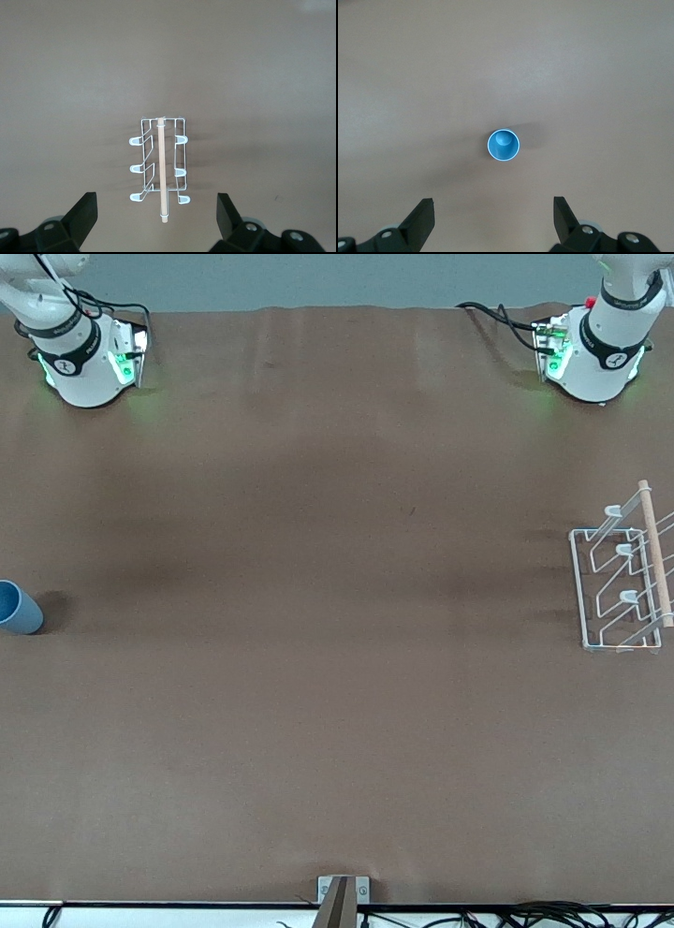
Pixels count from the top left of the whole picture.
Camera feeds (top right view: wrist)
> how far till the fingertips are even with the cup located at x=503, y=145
42.3 centimeters
